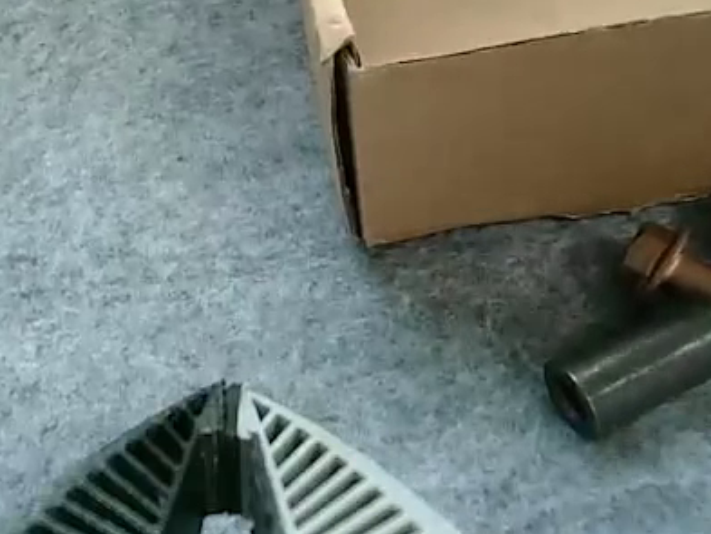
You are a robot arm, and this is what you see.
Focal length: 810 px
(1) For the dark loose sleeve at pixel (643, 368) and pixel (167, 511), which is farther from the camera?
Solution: the dark loose sleeve at pixel (643, 368)
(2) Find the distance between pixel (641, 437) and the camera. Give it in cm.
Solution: 17.3 cm
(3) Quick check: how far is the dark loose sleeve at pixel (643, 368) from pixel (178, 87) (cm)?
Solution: 14.4 cm
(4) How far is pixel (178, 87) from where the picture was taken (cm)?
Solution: 23.2 cm
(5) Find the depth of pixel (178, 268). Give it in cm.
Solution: 20.0 cm
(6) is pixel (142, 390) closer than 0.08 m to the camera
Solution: no
